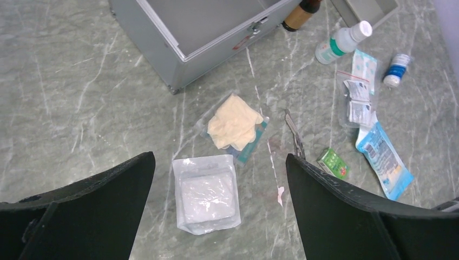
Question: Does the white bottle at (341, 43) surpass 8 cm in width? Write 1 for yes and 0 for no.
Answer: 0

Question: what is distance of the blue packet at (373, 144) to the camera
Tell me briefly.
Answer: Around 46.1 cm.

Question: Estimate the distance between the camera and the small green box at (332, 163). Tell me briefly.
Answer: Its depth is about 41.7 cm.

